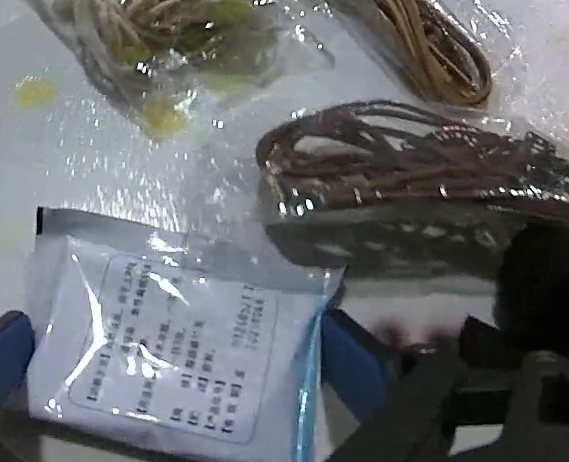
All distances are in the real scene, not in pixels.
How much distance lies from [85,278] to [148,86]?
0.280ft

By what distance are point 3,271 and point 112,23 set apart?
0.092 m

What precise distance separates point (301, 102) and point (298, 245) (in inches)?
2.26

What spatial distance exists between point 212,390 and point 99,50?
127mm

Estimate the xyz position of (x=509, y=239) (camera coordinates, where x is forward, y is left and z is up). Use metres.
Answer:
(0.188, -0.080, -0.004)

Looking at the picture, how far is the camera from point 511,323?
17.5 centimetres

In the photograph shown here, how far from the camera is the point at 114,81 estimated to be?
19.3 cm

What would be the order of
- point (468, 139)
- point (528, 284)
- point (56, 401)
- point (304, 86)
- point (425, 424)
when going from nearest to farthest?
point (425, 424)
point (56, 401)
point (528, 284)
point (468, 139)
point (304, 86)

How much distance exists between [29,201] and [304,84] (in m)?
0.110

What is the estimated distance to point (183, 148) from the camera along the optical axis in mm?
189

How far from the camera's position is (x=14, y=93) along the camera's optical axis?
0.186m

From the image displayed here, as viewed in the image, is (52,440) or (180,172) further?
(180,172)

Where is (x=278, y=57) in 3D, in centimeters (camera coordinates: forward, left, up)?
(21.2, 0.1, 6.7)

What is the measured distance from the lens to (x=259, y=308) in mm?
147

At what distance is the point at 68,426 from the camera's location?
0.126 metres

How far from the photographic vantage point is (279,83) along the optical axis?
20.7cm

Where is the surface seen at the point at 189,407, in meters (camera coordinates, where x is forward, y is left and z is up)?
(0.133, 0.022, -0.044)

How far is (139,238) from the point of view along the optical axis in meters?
0.148

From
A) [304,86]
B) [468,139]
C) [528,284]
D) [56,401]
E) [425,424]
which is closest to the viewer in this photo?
[425,424]

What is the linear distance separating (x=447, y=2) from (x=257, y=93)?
11.3 centimetres

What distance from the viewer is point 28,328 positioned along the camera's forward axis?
0.126 meters

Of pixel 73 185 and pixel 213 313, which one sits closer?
pixel 213 313

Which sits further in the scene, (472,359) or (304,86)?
(304,86)
